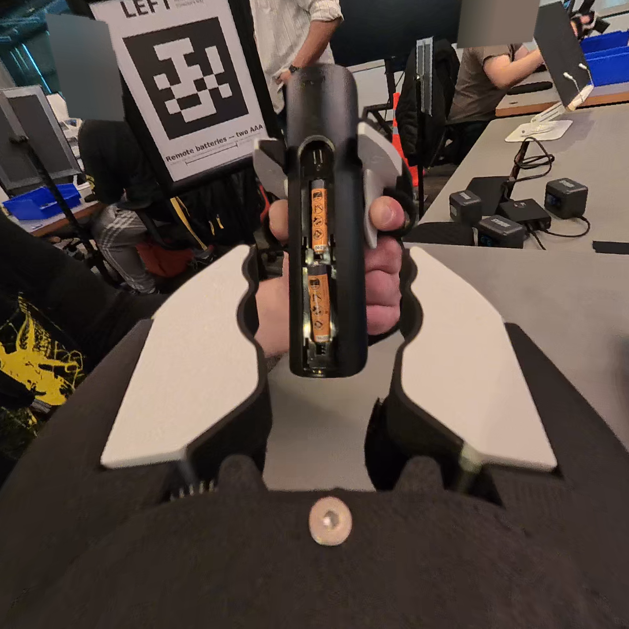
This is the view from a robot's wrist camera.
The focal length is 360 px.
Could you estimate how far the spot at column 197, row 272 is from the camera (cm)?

I'd estimate 235.1 cm.

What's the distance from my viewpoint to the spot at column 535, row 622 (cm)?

Maybe 4.5 cm.

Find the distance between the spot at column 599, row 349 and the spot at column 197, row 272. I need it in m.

Estimated: 2.289 m.

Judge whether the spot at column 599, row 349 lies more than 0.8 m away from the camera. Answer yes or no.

no

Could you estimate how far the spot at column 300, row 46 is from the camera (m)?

It's about 1.368 m away.

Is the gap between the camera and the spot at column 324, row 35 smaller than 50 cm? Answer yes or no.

no

